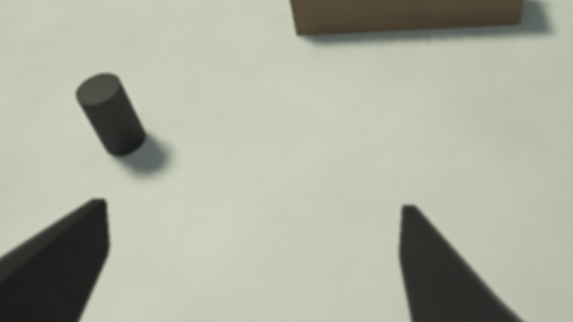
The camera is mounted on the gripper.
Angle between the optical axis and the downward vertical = 41°
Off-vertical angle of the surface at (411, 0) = 0°
